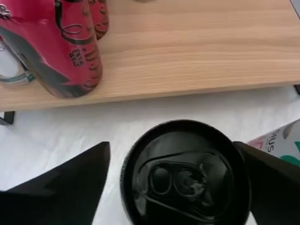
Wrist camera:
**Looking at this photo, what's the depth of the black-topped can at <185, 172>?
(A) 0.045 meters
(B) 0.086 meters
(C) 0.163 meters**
B

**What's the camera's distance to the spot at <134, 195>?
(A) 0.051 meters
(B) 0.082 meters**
B

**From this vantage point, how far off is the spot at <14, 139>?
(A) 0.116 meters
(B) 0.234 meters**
B

